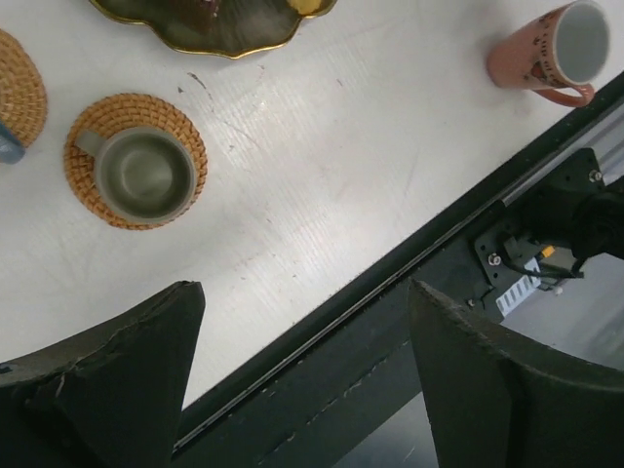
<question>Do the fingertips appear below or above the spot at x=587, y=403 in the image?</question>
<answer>above</answer>
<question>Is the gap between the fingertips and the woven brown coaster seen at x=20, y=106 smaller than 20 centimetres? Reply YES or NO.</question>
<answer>NO</answer>
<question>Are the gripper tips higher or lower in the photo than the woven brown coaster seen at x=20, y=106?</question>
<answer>lower</answer>
